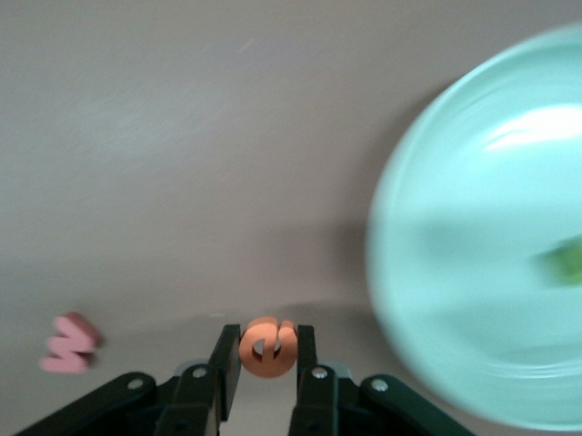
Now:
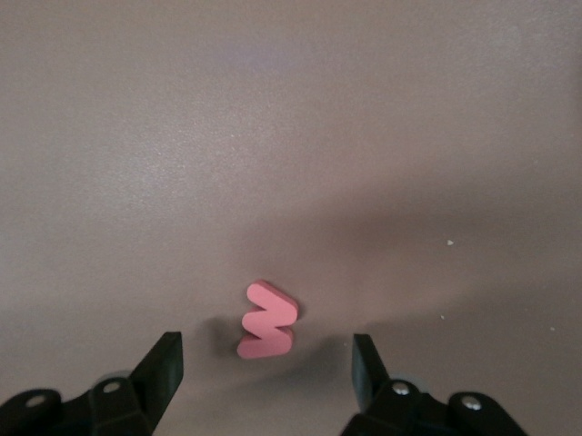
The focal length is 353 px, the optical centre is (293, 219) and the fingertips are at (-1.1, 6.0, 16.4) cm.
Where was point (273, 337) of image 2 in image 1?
[69, 359]
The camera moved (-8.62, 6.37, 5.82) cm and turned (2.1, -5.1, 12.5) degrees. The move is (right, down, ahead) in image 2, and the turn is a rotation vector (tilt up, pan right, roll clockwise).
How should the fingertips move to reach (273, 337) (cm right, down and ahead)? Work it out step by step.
Same point in image 1: (69, 359)
Lens distortion: small
Without the rotation = (69, 359) rotated by (-2.1, 5.1, -12.5) degrees = (142, 408)
Parallax in x = 142 - 273 = -131 px
Pixels from centre = 142 - 293 = -151 px
Depth = (focal length * move right - pixels from centre * move ahead) / parallax = (353 * (-8.62) - (-151) * 5.82) / (-131) = (-3042.86 - (-878.82)) / (-131) = -2164.04 / (-131) = 16.5 cm
Right of the camera = (x - centre x) * depth / focal length = (273 - 293) * 16.5 / 353 = -0.9 cm
Down from the camera = (y - centre y) * depth / focal length = (337 - 219) * 16.5 / 353 = 5.5 cm
Offset = (right, down, depth) - fingertips = (-0.9, 5.5, 16.5) - (-1.1, 6.0, 16.4) = (0.2, -0.5, 0.1) cm
If I closed now, would that point be between the fingertips? yes
